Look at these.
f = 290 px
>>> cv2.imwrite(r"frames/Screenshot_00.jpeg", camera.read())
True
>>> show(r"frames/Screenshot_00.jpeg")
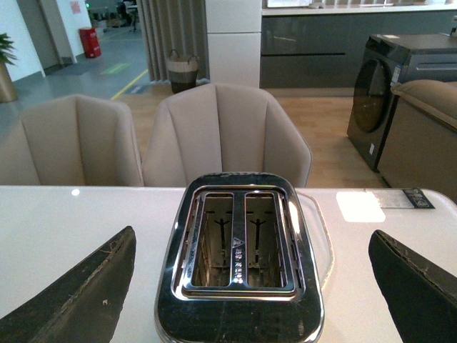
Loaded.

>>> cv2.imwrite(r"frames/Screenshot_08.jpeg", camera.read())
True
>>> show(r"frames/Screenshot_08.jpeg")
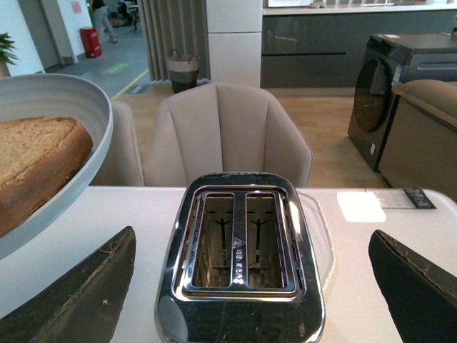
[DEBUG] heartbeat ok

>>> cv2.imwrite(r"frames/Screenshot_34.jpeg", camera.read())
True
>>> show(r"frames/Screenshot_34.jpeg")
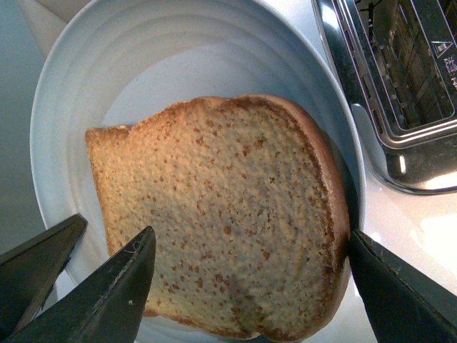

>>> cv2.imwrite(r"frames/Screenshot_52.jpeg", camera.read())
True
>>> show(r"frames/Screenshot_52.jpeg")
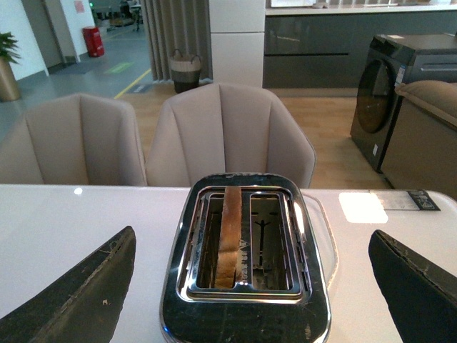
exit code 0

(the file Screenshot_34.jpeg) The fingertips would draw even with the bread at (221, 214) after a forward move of 2.3 cm.
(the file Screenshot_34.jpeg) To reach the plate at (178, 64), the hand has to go left.
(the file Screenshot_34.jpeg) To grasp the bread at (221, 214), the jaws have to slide left.
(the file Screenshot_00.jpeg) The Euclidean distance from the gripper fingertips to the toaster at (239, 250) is 20.7 cm.
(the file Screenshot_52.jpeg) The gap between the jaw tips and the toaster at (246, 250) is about 20.8 cm.
